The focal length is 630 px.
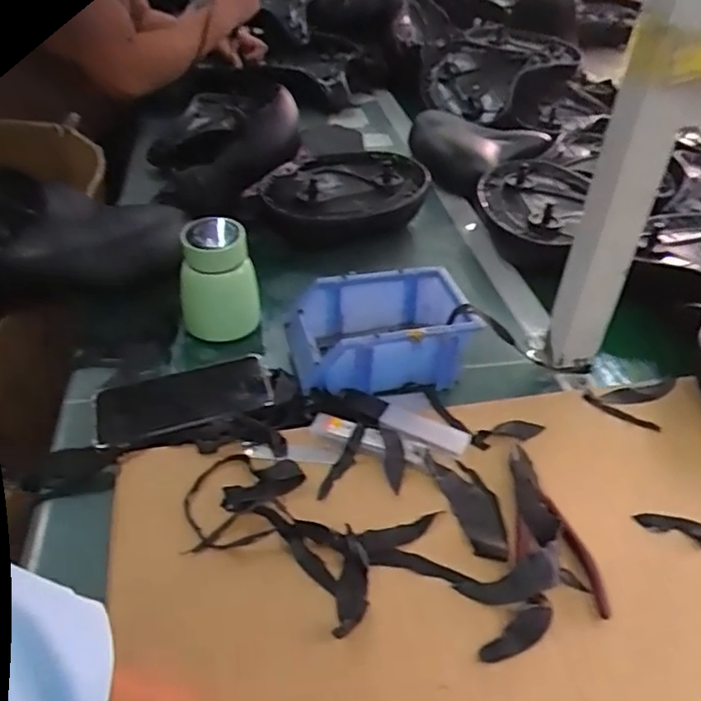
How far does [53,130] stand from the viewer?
106.3cm

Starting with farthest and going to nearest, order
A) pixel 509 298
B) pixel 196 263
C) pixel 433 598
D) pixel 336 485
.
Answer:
pixel 509 298 → pixel 196 263 → pixel 336 485 → pixel 433 598

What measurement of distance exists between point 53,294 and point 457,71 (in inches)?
41.24

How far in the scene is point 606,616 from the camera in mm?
441

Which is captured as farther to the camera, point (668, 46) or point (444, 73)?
point (444, 73)

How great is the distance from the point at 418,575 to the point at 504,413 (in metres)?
0.200

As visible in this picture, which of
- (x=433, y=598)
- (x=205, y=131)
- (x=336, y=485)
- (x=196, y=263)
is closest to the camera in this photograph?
(x=433, y=598)

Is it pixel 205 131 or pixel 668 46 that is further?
pixel 205 131

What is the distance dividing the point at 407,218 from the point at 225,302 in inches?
13.76

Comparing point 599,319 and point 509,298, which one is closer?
point 599,319

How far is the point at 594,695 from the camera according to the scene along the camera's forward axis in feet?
1.313

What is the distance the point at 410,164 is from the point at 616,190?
1.565 feet

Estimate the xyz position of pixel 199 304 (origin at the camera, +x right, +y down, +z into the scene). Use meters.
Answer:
(-0.164, -0.050, 0.682)

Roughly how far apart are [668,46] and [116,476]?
563 mm

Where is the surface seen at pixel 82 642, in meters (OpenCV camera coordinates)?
(-0.127, 0.138, 0.296)

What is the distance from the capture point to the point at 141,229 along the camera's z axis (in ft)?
2.411

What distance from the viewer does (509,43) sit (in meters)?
1.471

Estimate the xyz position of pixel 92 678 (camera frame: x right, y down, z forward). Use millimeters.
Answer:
(-120, 153, 291)

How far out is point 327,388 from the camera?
0.611 metres

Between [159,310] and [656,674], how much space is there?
580 mm

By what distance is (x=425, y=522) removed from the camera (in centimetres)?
50.1

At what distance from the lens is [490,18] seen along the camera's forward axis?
1.968 metres

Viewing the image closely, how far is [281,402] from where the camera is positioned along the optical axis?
0.601 meters
